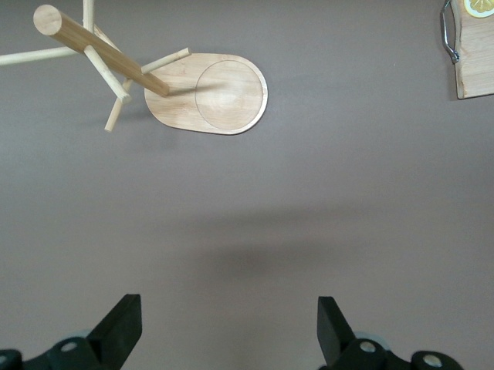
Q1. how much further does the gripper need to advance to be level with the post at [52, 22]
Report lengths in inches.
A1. I'd say 3.9 in.

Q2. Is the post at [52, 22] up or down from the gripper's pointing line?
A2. Move the gripper up.

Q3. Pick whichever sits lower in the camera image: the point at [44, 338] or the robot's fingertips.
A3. In the camera image, the point at [44, 338] appears lower than the robot's fingertips.

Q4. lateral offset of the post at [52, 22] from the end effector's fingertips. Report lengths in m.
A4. Looks like 0.153 m to the left.

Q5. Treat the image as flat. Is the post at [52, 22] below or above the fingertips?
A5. In the image, the post at [52, 22] is above the fingertips.

